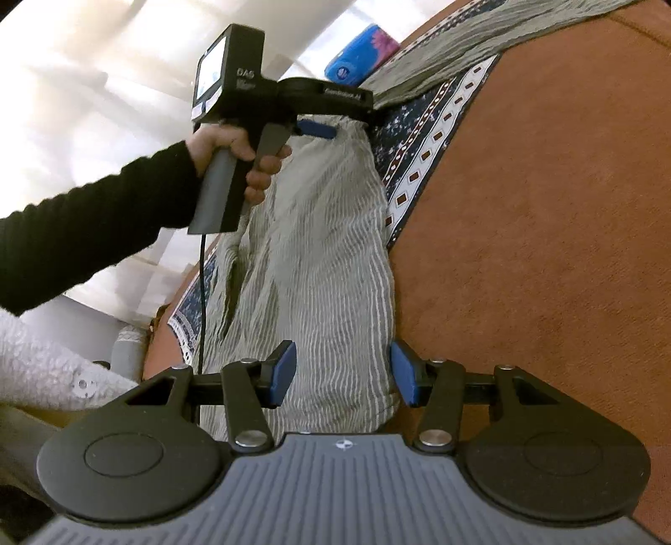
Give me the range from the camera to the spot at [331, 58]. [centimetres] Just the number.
46.0
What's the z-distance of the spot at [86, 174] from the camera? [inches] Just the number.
22.1
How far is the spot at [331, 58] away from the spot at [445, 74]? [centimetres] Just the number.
32.7
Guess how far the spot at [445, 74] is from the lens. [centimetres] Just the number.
23.6
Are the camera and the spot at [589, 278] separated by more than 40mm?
Yes.
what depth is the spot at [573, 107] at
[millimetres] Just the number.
126
